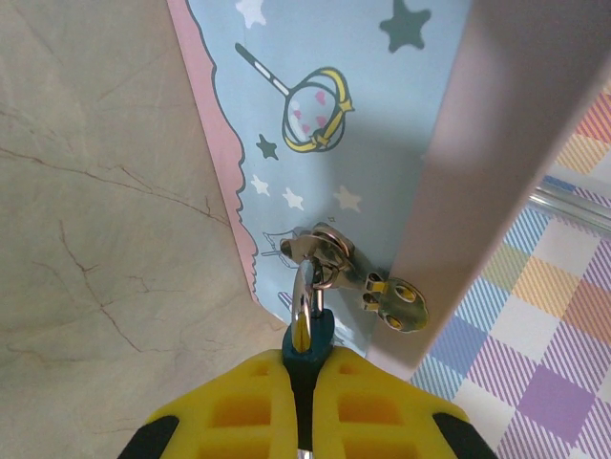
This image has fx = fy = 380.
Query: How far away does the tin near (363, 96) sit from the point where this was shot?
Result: About 5.9 cm.
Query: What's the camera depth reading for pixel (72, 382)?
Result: About 10.4 cm.
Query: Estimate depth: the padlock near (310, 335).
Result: About 8.6 cm.
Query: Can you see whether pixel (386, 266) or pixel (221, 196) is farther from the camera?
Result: Pixel (221, 196).
